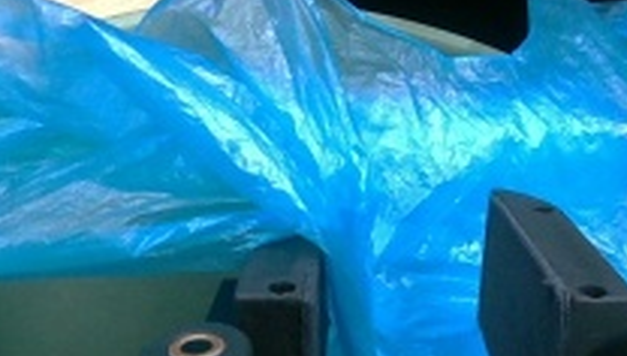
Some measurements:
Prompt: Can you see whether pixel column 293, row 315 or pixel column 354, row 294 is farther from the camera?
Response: pixel column 354, row 294

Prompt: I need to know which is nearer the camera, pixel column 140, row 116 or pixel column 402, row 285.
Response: pixel column 140, row 116

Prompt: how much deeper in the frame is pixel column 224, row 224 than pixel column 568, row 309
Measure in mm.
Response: approximately 37 mm

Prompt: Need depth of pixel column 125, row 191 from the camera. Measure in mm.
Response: approximately 111 mm

